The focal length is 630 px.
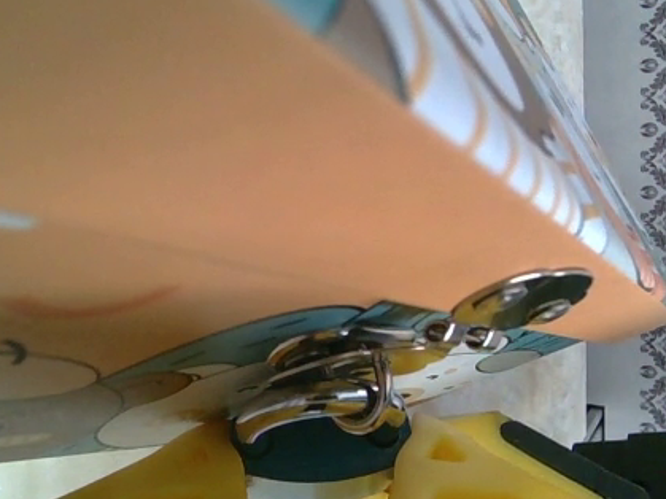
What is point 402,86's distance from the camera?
0.036 m

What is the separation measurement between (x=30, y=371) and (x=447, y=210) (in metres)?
0.046

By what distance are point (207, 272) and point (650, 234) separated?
64.4 centimetres

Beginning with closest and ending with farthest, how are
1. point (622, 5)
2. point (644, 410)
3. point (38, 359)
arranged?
point (38, 359) < point (622, 5) < point (644, 410)

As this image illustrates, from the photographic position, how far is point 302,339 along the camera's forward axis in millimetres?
71

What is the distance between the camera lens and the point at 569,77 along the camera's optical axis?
0.521 metres

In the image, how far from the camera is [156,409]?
8.8 centimetres

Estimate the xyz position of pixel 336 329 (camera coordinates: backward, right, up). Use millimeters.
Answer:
(-69, 0, -9)

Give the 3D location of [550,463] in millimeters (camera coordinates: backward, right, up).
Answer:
(-138, 47, -46)

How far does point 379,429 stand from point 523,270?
34 mm

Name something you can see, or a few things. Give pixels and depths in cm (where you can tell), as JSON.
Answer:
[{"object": "colourful box", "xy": [131, 86]}, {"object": "silver shackle", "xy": [339, 380], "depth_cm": 7.7}, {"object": "tiny padlock", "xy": [312, 447], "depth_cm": 8.3}]

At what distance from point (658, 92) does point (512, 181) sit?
63.1cm

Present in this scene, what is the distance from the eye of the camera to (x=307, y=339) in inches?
2.79

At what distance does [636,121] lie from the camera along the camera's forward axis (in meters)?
0.602

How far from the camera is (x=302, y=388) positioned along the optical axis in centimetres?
7.7

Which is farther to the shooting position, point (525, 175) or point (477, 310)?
point (477, 310)

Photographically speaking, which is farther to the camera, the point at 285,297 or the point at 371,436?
the point at 371,436

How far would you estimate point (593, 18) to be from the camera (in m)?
0.606
